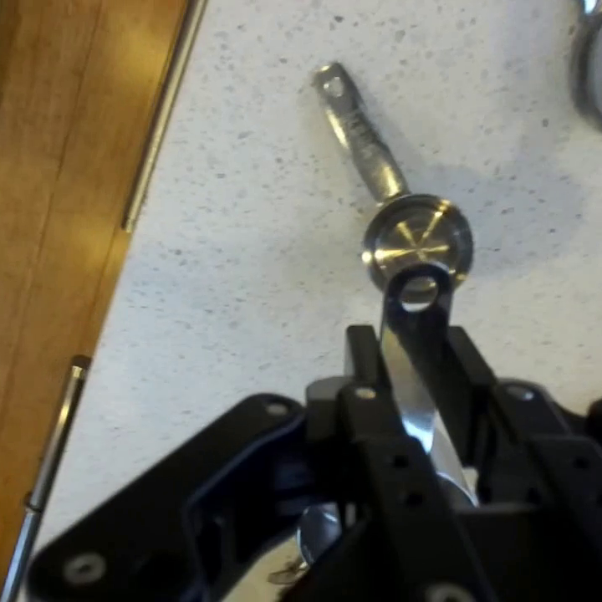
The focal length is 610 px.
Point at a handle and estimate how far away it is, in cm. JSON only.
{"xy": [339, 93], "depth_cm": 29.2}
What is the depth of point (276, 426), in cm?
11.4
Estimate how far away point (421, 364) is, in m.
0.173
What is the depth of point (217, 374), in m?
0.374
